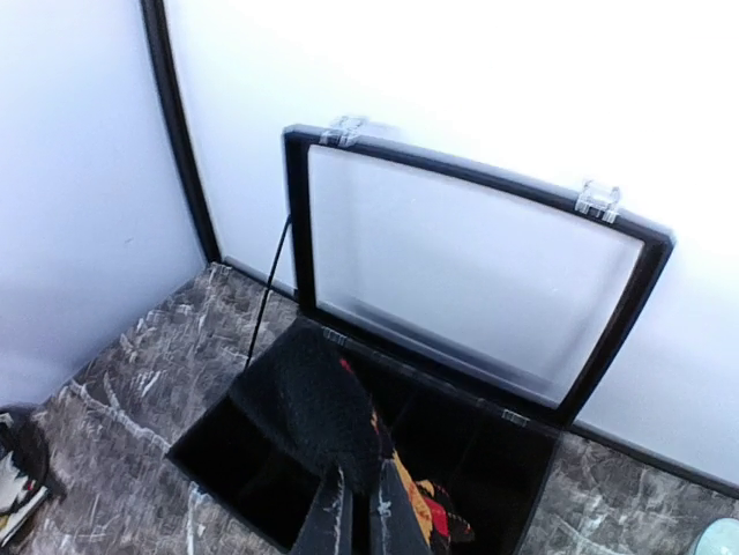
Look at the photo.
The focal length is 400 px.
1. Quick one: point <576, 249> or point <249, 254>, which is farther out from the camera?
point <249, 254>
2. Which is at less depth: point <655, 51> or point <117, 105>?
point <655, 51>
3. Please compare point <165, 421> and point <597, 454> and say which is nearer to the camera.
point <597, 454>
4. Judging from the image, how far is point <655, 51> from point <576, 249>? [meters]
roughly 0.173m
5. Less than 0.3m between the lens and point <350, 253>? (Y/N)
N
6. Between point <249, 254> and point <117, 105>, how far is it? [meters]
roughly 0.352m
